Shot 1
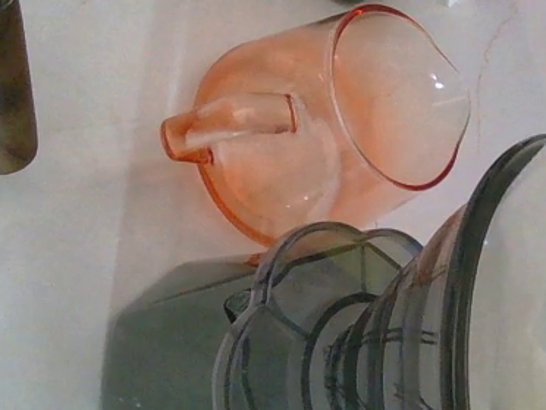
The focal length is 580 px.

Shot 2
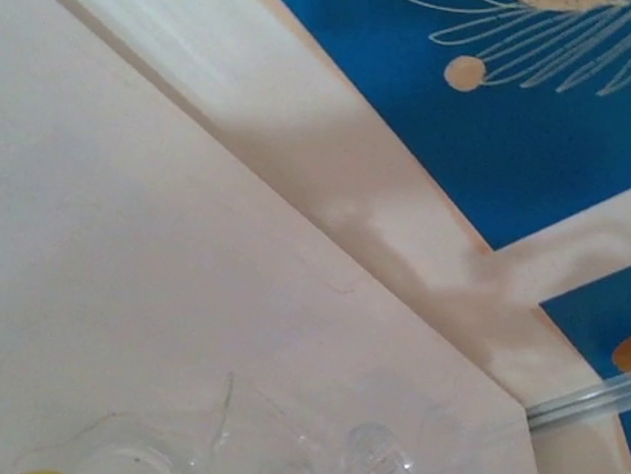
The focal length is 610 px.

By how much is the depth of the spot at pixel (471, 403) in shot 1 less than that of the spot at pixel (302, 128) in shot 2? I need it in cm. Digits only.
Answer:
50.9
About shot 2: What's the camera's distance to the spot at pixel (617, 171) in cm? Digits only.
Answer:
61.1
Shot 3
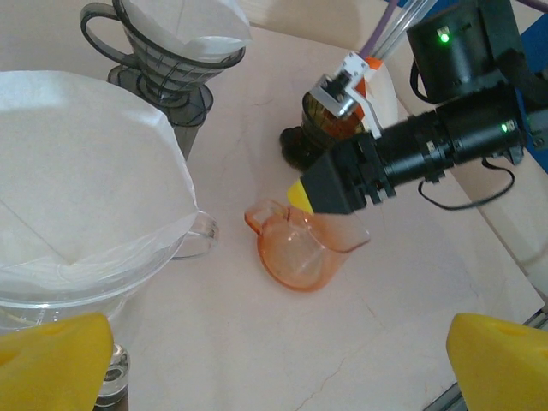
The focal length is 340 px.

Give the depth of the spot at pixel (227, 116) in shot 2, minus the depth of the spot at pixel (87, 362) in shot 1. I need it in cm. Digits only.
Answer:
36.8
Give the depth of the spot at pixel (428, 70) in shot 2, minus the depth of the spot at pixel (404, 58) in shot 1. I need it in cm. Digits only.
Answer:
31.8
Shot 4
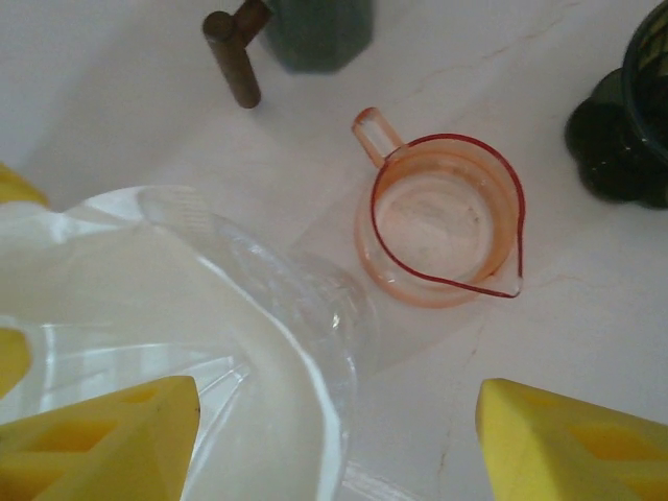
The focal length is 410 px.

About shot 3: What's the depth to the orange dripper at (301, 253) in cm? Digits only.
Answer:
41.7
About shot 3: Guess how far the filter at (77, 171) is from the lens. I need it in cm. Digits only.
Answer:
14.9
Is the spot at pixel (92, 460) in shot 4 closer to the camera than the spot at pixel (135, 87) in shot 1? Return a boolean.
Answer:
true
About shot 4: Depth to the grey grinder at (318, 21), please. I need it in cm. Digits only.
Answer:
25.2
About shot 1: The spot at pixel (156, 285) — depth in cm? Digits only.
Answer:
24.0
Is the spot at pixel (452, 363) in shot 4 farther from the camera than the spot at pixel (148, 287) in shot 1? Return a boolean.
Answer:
true
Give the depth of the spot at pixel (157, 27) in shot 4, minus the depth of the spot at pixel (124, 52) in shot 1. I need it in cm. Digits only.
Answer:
8.1
